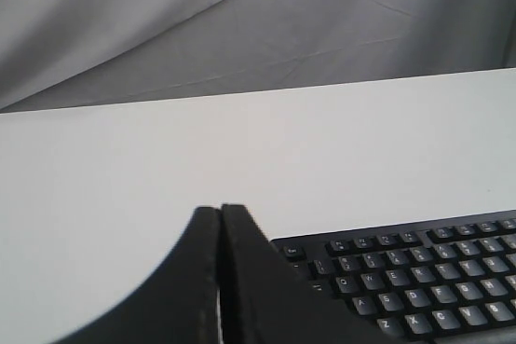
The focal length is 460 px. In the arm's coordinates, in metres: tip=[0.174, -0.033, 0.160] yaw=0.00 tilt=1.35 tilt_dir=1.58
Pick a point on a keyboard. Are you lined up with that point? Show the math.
Keyboard: at (434, 282)
Where the gripper would land, going straight down: below the image
Offset right in the image ≈ 0.147 m
Offset up in the image ≈ 0.133 m
Image right, in the arm's axes = (cos(yaw), sin(yaw)) = (cos(0.00), sin(0.00)) = (1.000, 0.000)
Image up, in the arm's axes = (-sin(yaw), cos(yaw)) = (0.000, 1.000)
Move = offset right * image right + offset up * image up = 0.147 * (1.000, 0.000) + 0.133 * (0.000, 1.000) = (0.147, 0.133) m
Target = tip + move = (0.174, -0.033) + (0.147, 0.133) = (0.321, 0.100) m
Length of the move = sqrt(0.147^2 + 0.133^2) = 0.198 m
Lined up (within 0.02 m)? 0.198 >= 0.02, so no
